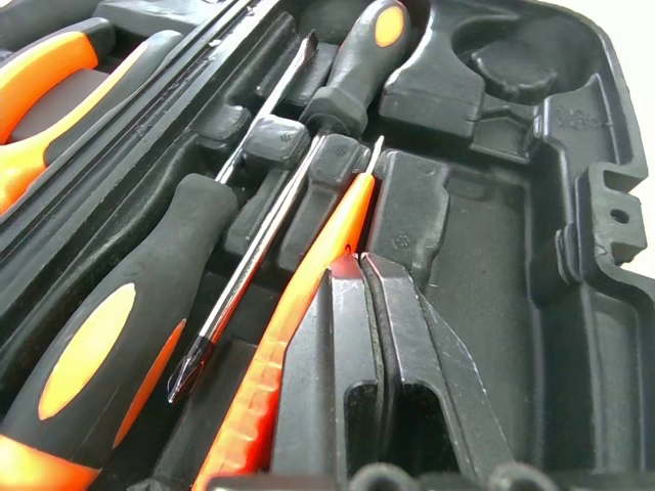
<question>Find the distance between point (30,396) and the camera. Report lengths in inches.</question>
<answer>3.2</answer>
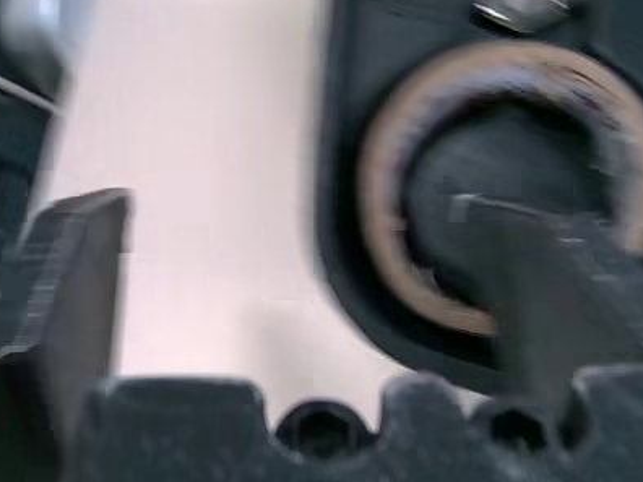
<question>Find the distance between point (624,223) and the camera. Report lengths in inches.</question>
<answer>4.4</answer>
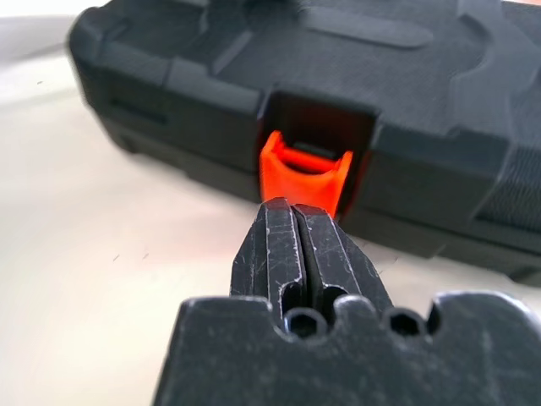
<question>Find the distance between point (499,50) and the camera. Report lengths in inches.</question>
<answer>5.1</answer>
